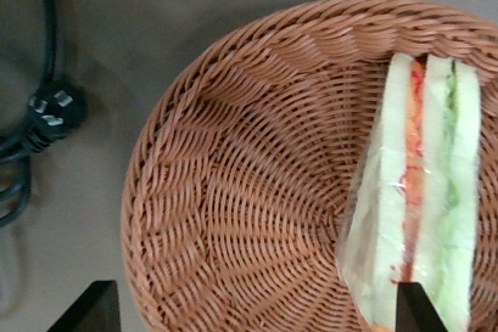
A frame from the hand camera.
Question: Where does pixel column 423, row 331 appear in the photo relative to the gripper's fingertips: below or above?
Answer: Below

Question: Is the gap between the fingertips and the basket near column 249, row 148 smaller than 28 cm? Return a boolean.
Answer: True

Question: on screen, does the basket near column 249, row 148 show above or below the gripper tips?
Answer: Above

